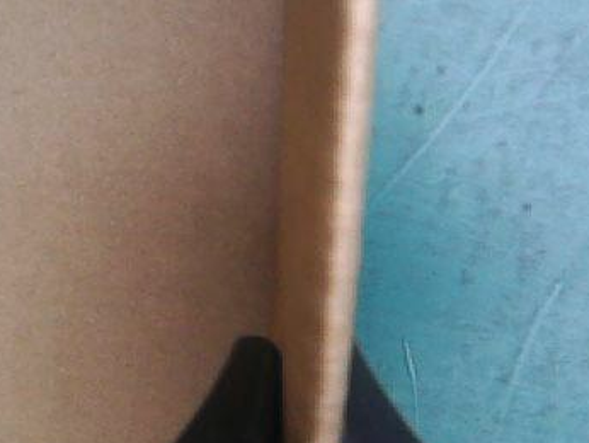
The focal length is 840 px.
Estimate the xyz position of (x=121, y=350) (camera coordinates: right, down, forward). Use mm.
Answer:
(-38, 28, 184)

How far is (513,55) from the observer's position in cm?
17.9

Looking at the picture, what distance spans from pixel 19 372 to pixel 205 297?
0.044 m

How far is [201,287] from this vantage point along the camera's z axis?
0.181 m

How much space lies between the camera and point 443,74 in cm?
18.1

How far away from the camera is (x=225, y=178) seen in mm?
177

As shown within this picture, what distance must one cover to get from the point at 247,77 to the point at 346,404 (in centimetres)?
9.2

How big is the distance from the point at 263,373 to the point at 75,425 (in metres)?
0.096

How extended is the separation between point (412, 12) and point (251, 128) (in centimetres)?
4.3

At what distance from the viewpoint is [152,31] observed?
0.562ft

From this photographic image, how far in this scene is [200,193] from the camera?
17.8 cm

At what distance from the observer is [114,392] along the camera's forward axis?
18.6 centimetres

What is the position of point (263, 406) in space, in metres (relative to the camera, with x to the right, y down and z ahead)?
(-0.004, 0.021, 0.098)

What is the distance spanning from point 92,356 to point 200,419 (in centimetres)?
9.6

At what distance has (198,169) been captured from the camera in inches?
6.95

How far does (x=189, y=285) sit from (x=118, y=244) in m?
0.018

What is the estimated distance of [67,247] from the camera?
7.11 inches

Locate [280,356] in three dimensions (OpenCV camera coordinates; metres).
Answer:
(-0.002, 0.018, 0.113)
